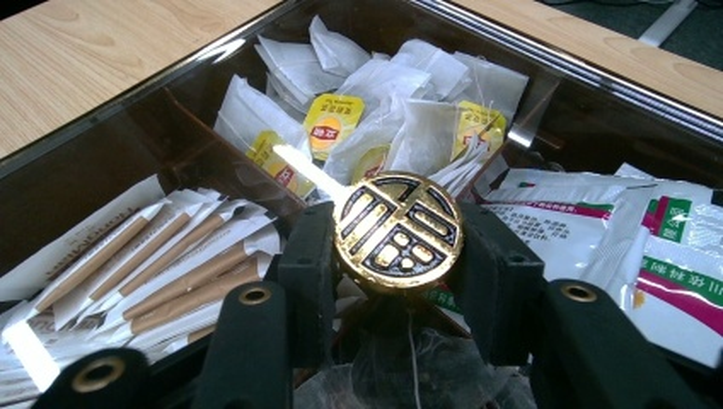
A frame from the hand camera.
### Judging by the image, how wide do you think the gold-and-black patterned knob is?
Approximately 3.0 cm.

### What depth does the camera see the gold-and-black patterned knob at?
9.2 cm from the camera.

